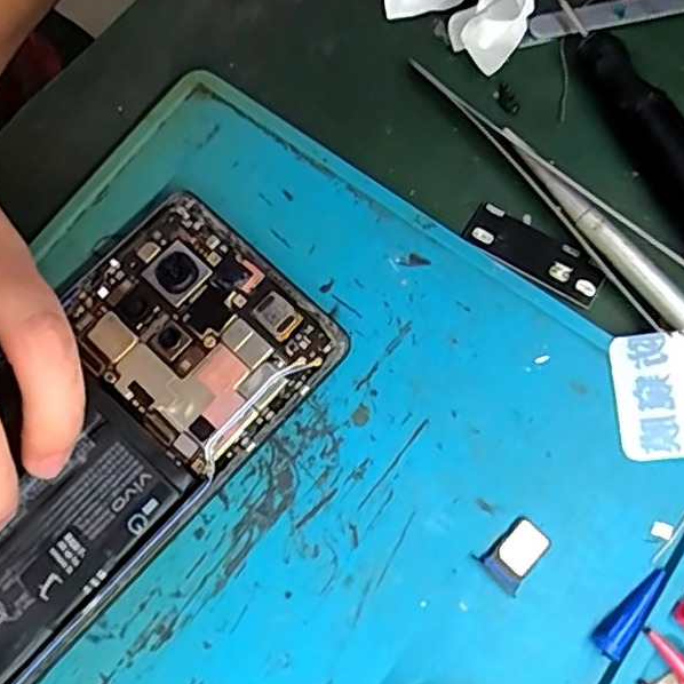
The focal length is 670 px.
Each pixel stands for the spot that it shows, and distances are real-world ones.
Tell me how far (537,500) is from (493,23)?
0.149m

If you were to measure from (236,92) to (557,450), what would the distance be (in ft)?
0.500

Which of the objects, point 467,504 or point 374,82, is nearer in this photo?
point 467,504

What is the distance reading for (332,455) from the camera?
7.76 inches

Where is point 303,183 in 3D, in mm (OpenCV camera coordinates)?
(-12, -52, 217)

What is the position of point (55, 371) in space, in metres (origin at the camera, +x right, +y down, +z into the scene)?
(-0.071, 0.007, 0.168)

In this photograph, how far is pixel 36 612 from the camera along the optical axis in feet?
0.590

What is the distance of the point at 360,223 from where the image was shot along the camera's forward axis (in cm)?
21.3

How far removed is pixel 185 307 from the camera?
0.660 feet

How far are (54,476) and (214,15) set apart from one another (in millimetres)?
162

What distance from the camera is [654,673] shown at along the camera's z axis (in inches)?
7.09

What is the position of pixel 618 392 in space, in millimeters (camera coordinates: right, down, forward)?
(81, 15, 199)

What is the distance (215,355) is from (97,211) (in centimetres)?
6.3

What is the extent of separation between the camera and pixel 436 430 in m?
0.198

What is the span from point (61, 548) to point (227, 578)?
0.149ft

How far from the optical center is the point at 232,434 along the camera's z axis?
193 mm

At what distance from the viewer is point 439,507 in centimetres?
19.2

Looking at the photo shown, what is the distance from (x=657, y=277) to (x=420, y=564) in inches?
4.32

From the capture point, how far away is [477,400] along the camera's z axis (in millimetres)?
198

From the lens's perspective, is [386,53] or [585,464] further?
[386,53]

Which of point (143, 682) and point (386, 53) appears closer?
point (143, 682)
